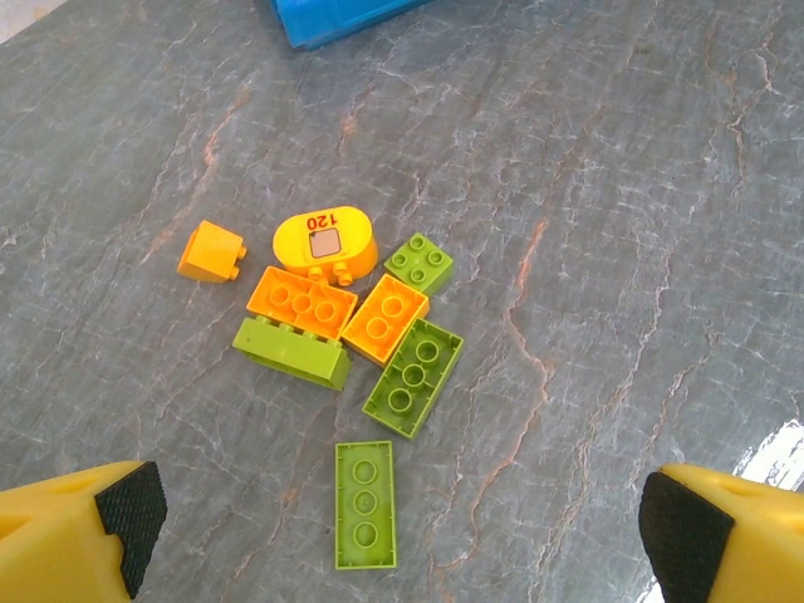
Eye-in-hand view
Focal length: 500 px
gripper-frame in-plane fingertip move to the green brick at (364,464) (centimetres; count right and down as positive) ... (-2, 13)
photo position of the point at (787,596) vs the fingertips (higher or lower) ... lower
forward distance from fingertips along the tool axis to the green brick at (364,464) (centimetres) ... 14
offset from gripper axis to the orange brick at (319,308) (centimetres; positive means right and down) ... (-5, 6)
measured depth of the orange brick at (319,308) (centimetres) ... 30
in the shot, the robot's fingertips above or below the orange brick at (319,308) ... below
